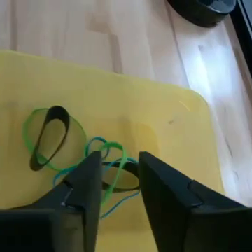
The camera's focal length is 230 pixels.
Which way, and how far, should the hand shift sideways to be centered on the bin at x=161, y=119? Answer: About 4.8 centimetres to the right.
how far is the bin at x=161, y=119 in front of gripper along the direction its pointing Answer: The bin at x=161, y=119 is 12.6 centimetres ahead.
